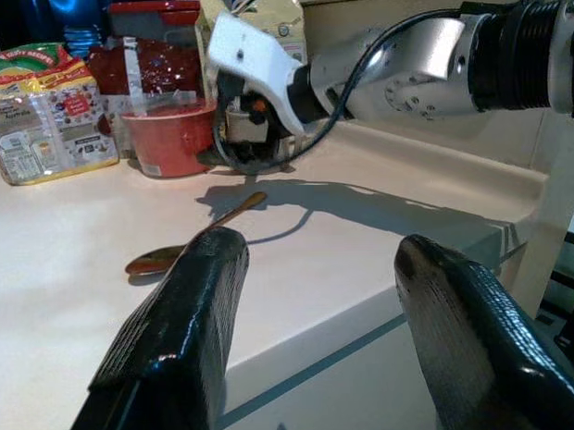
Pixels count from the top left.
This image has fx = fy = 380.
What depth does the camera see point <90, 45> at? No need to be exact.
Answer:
I'd estimate 0.59 metres.
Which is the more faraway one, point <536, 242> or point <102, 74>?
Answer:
That would be point <102, 74>.
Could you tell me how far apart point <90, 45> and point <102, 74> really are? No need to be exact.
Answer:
Estimated: 0.11 metres.
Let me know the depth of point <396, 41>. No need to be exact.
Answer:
Somewhere near 0.25 metres.
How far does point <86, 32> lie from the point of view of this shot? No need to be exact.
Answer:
About 0.59 metres.
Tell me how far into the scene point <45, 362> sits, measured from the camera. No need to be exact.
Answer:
Estimated at 0.22 metres.
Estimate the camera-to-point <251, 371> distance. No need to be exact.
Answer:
Around 0.22 metres.
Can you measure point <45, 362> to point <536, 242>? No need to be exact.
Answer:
roughly 0.46 metres
